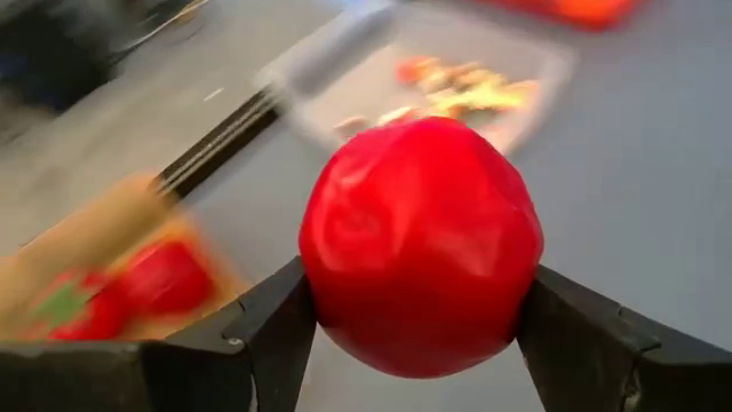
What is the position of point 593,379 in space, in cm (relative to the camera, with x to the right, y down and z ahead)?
(3.8, 2.8, 6.2)

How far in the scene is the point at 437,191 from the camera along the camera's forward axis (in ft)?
0.25

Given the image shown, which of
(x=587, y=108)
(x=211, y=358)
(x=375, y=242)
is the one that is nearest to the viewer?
(x=211, y=358)

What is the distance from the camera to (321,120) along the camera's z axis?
1.414 feet

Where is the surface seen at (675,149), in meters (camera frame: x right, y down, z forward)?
(0.272, -0.054, 0.326)

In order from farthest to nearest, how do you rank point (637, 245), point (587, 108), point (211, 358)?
point (587, 108)
point (637, 245)
point (211, 358)

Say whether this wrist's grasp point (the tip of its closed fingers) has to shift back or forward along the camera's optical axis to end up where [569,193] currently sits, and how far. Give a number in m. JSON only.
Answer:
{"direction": "forward", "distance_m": 0.214}

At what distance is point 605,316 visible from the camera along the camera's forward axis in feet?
0.22

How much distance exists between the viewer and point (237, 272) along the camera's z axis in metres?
0.35

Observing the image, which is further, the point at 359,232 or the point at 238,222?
the point at 238,222

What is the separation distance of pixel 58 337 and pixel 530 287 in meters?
0.35

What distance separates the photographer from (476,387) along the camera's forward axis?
25.9cm

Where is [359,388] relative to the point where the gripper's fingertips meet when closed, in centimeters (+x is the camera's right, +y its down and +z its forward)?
(-1.7, 11.3, 16.4)

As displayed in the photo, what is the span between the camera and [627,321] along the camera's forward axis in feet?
0.21

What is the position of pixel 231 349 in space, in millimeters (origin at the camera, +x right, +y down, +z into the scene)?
(-22, 23, 60)

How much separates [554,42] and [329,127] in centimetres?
28.0

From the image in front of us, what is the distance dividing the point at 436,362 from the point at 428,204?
0.128 feet

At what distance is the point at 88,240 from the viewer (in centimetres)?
35.3

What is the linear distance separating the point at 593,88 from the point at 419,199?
396 mm

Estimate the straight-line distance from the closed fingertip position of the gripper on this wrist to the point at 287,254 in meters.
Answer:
0.26

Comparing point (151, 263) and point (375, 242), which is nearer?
point (375, 242)

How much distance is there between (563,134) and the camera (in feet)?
1.18

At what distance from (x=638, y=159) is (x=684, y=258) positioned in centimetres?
9.6

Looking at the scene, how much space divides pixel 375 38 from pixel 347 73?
0.06 metres

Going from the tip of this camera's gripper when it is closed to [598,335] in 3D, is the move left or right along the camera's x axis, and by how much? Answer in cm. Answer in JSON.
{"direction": "right", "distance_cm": 2.8}

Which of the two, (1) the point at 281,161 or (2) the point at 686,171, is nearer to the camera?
(2) the point at 686,171

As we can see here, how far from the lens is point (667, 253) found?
280 millimetres
